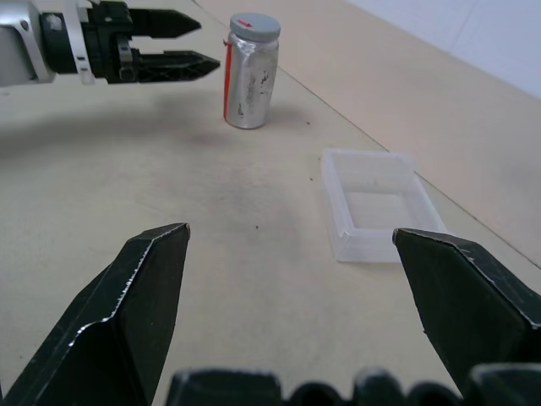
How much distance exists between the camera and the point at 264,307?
23.3 cm

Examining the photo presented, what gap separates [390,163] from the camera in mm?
328

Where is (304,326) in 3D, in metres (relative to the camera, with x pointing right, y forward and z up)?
(0.027, 0.228, -0.084)

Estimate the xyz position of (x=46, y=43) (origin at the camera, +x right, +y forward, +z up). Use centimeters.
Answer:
(-17.8, 27.0, 13.0)

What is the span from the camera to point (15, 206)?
258 mm

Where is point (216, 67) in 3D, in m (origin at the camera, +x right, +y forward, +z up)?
(-0.047, 0.328, 0.134)

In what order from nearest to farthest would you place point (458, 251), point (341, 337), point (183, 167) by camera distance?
point (458, 251), point (341, 337), point (183, 167)

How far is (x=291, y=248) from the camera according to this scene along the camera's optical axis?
27.4 centimetres

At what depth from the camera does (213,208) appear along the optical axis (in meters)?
0.291

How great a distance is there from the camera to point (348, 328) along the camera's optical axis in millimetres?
232

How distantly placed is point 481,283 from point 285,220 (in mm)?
230

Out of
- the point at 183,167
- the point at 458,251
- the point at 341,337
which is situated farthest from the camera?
the point at 183,167

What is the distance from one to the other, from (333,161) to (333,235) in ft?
0.254

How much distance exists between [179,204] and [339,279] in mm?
146

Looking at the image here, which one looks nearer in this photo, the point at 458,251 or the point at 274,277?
the point at 458,251

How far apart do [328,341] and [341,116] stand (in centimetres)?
30.2

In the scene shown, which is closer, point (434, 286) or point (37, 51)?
point (434, 286)

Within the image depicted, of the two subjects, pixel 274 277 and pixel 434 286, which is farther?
pixel 274 277

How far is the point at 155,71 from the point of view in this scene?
0.302m

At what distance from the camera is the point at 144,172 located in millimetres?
308

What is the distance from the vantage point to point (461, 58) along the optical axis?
25.84 inches

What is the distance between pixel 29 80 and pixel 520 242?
0.468 metres

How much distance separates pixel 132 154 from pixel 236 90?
127 mm
